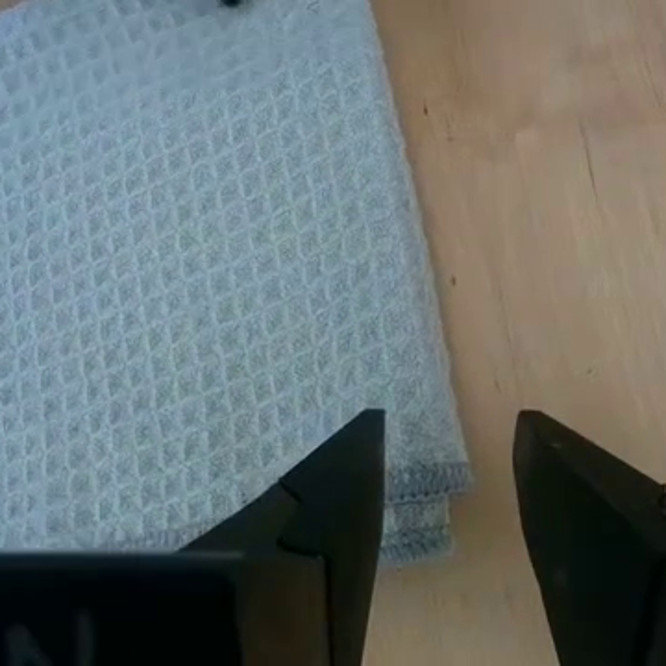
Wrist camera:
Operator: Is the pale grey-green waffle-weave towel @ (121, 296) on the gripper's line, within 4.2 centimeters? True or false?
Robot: false
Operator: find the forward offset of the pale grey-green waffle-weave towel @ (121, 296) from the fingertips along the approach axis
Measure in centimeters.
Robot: 5.7 centimeters
